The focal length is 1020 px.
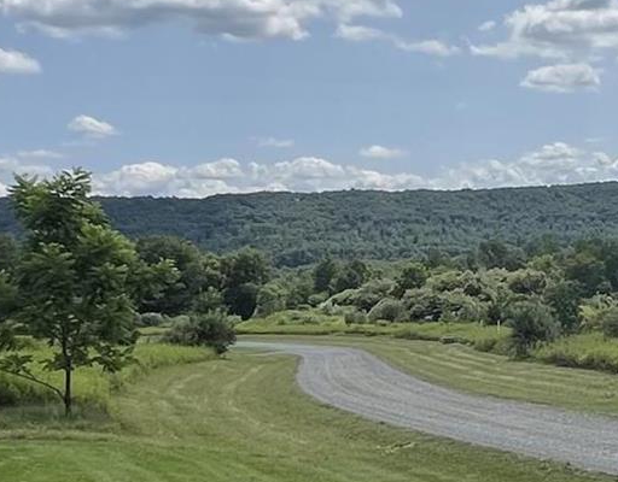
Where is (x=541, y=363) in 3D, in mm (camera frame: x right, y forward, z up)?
(8685, 37747, -4585)

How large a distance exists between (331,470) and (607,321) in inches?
1163

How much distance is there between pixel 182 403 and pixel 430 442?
11955 mm

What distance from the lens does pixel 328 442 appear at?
21.6m

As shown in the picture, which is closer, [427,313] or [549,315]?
[549,315]

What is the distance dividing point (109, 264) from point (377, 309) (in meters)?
54.2

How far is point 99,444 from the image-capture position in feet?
63.2

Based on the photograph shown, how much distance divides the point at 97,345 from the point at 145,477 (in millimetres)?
9496

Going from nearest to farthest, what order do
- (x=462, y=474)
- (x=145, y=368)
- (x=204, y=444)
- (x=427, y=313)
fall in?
(x=462, y=474) < (x=204, y=444) < (x=145, y=368) < (x=427, y=313)

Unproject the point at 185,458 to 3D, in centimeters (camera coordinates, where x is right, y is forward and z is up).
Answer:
(-207, 1754, -368)

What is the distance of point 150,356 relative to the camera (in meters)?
43.5

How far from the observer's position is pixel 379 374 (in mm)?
37735

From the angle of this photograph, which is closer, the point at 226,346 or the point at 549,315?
the point at 549,315

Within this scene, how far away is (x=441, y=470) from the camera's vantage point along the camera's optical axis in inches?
681

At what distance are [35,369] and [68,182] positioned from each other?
6.31 metres

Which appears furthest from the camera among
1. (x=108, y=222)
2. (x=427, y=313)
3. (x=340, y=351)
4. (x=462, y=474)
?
(x=427, y=313)

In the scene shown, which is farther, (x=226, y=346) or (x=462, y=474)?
(x=226, y=346)

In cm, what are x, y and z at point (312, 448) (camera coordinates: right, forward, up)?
(7, 2058, -417)

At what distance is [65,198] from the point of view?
79.0 ft

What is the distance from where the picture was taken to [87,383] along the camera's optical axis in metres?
28.1

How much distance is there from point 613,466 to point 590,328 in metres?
30.4

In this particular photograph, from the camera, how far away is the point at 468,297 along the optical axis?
71.0 metres

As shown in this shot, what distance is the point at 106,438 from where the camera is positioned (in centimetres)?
2041
